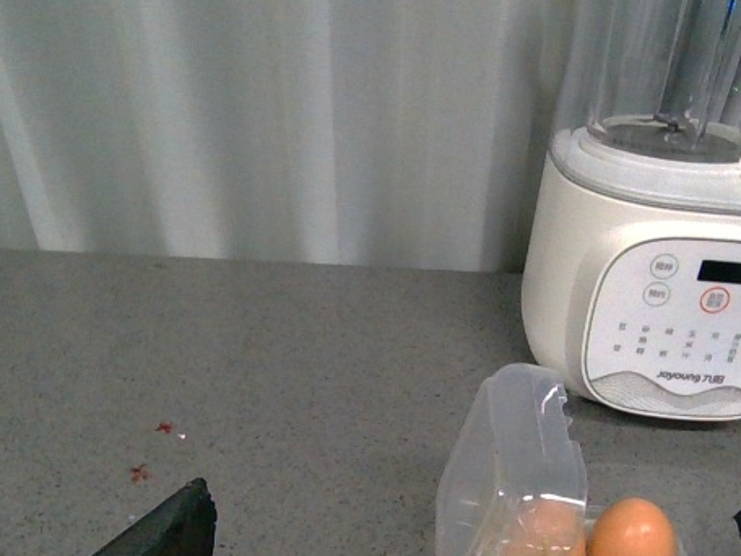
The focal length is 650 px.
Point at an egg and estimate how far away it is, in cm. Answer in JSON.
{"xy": [632, 545], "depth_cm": 31.0}
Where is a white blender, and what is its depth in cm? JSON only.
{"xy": [725, 90], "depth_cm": 46.1}
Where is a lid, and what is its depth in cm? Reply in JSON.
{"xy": [512, 486], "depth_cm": 23.2}
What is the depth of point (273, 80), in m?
0.599
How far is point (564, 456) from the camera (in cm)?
24.0
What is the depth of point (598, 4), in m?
0.443
